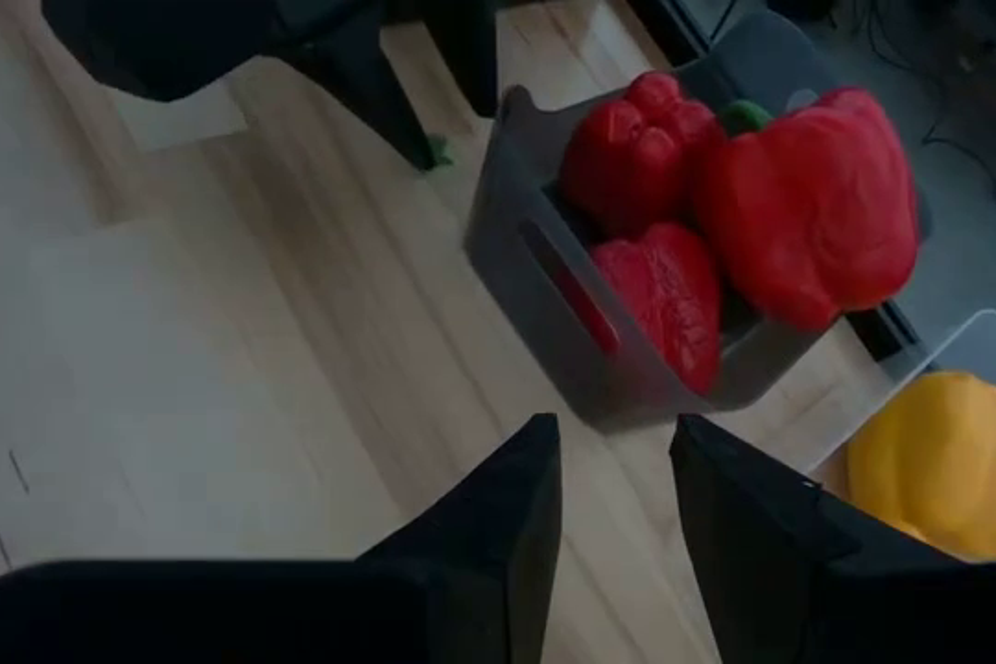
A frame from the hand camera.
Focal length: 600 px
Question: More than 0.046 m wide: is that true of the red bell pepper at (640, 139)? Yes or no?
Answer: yes

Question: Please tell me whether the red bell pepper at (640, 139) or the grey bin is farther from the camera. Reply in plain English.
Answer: In this photo, of the red bell pepper at (640, 139) and the grey bin, the more distant one is the grey bin.

